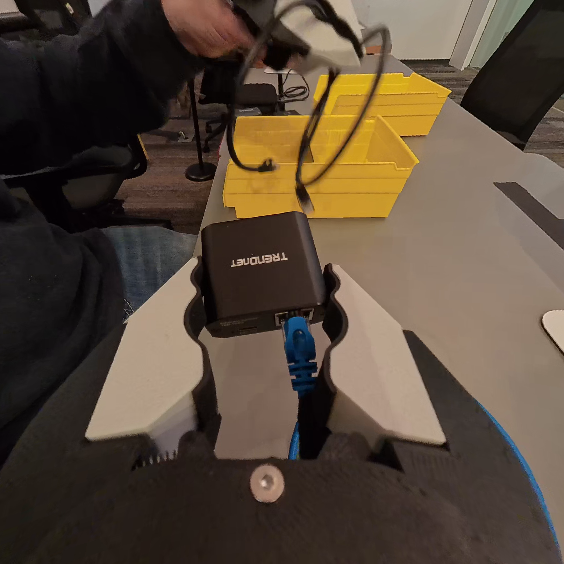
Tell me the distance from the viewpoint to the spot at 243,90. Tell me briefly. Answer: The spot at 243,90 appears at a camera distance of 0.964 meters.
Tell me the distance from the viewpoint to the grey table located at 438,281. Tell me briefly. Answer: The grey table located at 438,281 appears at a camera distance of 0.410 meters.
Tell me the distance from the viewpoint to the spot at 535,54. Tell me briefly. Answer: The spot at 535,54 appears at a camera distance of 1.068 meters.
